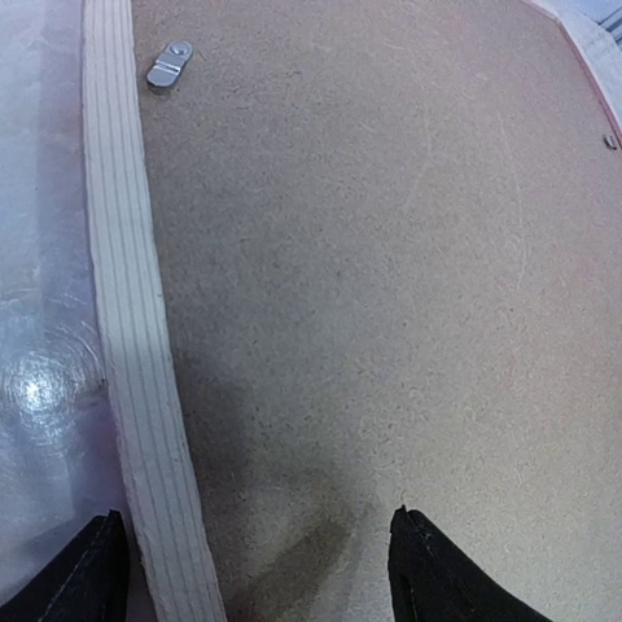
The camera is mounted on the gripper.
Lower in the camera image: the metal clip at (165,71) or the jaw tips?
The jaw tips.
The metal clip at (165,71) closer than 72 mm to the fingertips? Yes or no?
No.
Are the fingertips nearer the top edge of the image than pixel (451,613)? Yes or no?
Yes.
